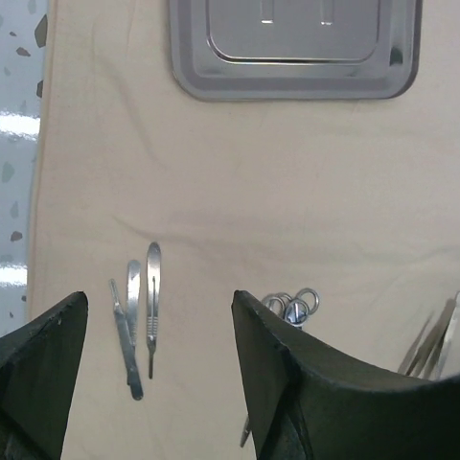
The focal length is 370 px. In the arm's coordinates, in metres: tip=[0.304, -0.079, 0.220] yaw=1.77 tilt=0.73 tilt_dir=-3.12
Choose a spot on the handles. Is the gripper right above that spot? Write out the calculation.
Handles: pixel (133, 291)
Spot straight below the gripper: (134, 231)
Error right in the picture ≈ 0.000 m
Error up in the picture ≈ -0.058 m
Picture right, in the arm's axes = (cos(yaw), sin(yaw)) = (cos(1.77), sin(1.77)) = (-0.198, 0.980)
Picture up, in the arm's axes = (-sin(yaw), cos(yaw)) = (-0.980, -0.198)
Move = error right × picture right + error up × picture up = 0.000 × (-0.198, 0.980) + (-0.058) × (-0.980, -0.198) = (0.057, 0.011) m
Goal = tip + move = (0.304, -0.079) + (0.057, 0.011) = (0.361, -0.068) m
Distance to move = √(0.057² + 0.011²) = 0.058 m
Lined up (within 0.02 m)? 0.058 ≥ 0.02, so no
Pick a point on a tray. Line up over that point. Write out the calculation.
Tray: pixel (295, 48)
Spot straight below the gripper: (134, 231)
Error right in the picture ≈ 0.151 m
Error up in the picture ≈ 0.171 m
Picture right, in the arm's axes = (cos(yaw), sin(yaw)) = (cos(1.77), sin(1.77)) = (-0.198, 0.980)
Picture up, in the arm's axes = (-sin(yaw), cos(yaw)) = (-0.980, -0.198)
Move = error right × picture right + error up × picture up = 0.151 × (-0.198, 0.980) + 0.171 × (-0.980, -0.198) = (-0.197, 0.114) m
Goal = tip + move = (0.304, -0.079) + (-0.197, 0.114) = (0.107, 0.035) m
Distance to move = √((-0.197)² + 0.114²) = 0.228 m
Lined up already (within 0.02 m)? 0.228 ≥ 0.02, so no
